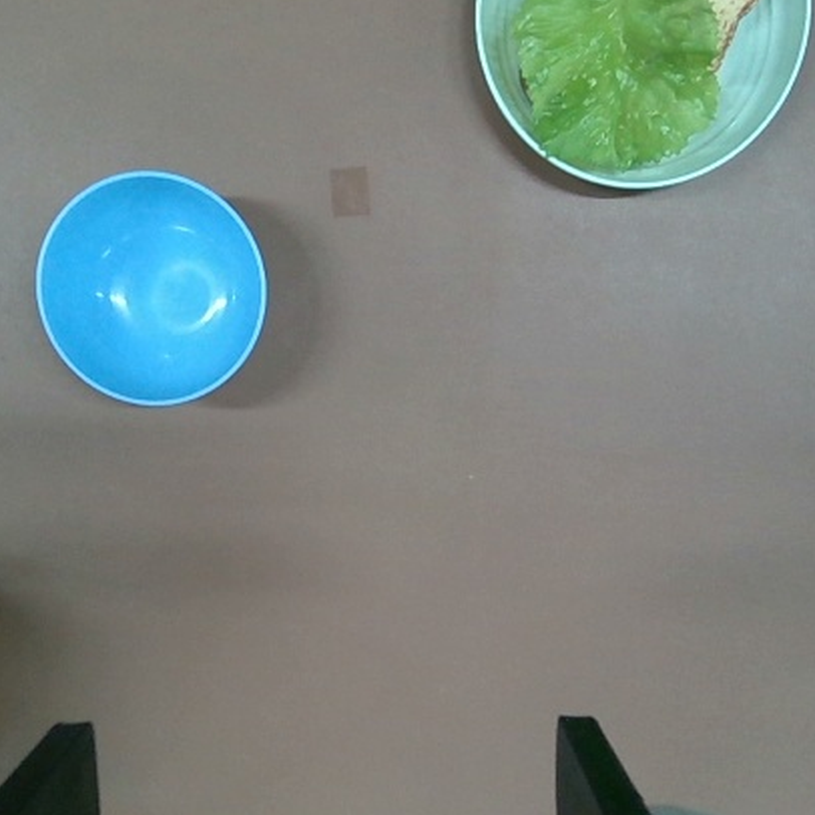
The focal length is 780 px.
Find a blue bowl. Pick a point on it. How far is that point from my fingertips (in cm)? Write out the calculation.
Where the fingertips would meet: at (330, 734), depth ≈ 16.4 cm
Blue bowl: at (149, 288), depth ≈ 49.9 cm
Ahead = object depth − fingertip depth = 49.9 − 16.4 = 33.5 cm
Right of the fingertips ≈ -13.7 cm
Down from the fingertips ≈ -16.0 cm
Distance = √(ahead² + right² + down²) = √(33.5² + (-13.7)² + (-16.0)²) = 39.6 cm
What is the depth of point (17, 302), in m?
0.510
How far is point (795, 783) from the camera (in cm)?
55.8
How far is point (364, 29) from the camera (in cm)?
48.2
